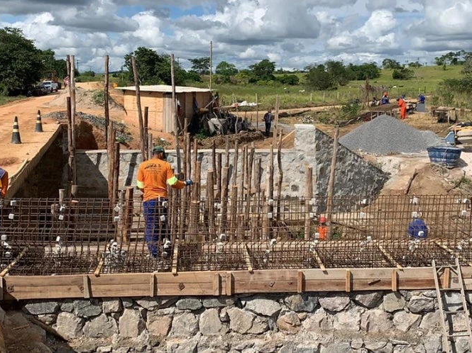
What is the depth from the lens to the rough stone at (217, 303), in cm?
627.3
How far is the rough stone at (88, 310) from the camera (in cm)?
612.1
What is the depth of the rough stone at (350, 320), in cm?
647.3
